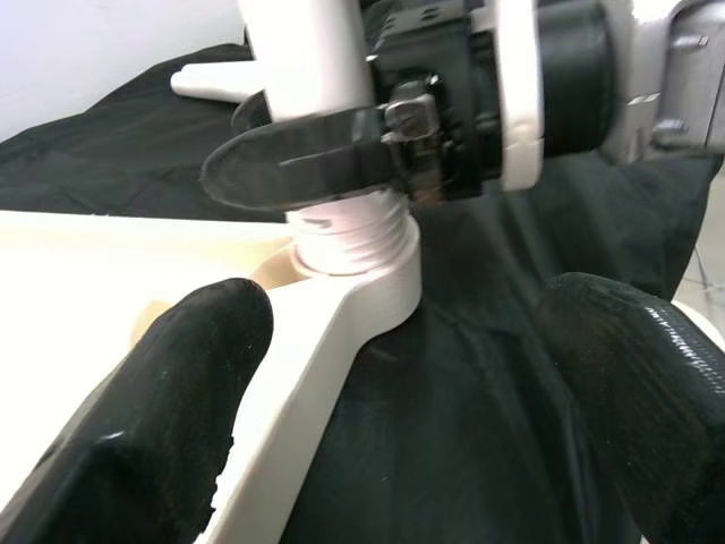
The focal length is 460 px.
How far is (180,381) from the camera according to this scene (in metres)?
0.064

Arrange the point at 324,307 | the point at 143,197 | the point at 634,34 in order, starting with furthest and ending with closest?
1. the point at 143,197
2. the point at 324,307
3. the point at 634,34

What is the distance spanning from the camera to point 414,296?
0.690 ft

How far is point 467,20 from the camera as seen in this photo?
0.132m

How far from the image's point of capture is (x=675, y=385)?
0.062 metres

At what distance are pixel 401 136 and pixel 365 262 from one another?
6.4cm

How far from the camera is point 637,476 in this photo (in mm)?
69

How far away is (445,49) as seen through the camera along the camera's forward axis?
132mm

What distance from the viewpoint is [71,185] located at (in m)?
0.371

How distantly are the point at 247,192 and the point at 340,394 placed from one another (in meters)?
0.089

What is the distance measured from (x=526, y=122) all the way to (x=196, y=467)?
0.119 meters

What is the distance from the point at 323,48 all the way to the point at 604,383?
118mm

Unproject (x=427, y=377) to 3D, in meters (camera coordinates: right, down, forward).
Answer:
(0.025, 0.046, 0.190)

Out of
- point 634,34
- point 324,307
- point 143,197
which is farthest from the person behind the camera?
point 143,197

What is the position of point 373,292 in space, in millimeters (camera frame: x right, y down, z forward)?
(2, 11, 191)

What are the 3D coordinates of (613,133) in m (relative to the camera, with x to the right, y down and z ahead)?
(0.073, -0.040, 0.138)

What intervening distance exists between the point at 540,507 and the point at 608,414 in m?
0.091

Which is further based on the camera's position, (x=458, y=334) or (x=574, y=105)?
(x=458, y=334)

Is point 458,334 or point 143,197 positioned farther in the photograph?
point 143,197

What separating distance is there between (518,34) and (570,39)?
0.014m

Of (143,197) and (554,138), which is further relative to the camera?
(143,197)

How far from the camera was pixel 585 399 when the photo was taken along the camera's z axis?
3.28 inches

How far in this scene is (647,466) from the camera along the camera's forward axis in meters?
0.066
